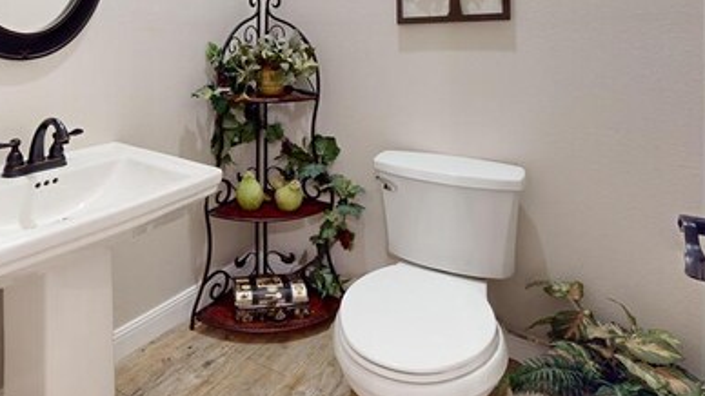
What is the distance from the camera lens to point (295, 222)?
223cm

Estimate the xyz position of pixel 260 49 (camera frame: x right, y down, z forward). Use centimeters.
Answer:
(-37, -59, 182)

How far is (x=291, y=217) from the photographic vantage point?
1894 mm

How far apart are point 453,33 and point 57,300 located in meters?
1.54

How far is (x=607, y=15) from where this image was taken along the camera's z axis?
1.59m

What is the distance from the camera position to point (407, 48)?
6.12ft

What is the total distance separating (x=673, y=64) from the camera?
5.08ft

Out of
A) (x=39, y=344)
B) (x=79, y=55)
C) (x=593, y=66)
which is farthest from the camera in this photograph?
(x=593, y=66)

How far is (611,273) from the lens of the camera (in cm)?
174

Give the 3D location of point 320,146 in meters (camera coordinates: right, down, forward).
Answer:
(-0.15, -0.22, 2.00)

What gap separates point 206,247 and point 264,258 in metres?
0.28

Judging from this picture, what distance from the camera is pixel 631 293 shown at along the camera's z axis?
172 cm

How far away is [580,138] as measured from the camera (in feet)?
5.57

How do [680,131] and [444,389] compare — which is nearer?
[444,389]

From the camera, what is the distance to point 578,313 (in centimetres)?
169

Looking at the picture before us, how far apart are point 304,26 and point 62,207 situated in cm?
127

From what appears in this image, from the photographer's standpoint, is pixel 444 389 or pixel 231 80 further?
pixel 231 80

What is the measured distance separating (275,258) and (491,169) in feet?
3.51

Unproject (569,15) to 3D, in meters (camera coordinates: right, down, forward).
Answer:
(0.67, -0.59, 1.63)

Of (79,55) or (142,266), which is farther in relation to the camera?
(142,266)

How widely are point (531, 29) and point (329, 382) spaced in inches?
53.5

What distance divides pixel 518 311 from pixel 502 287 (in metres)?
0.09

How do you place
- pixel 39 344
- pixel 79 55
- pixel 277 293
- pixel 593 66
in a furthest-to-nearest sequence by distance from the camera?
pixel 277 293 > pixel 593 66 > pixel 79 55 > pixel 39 344
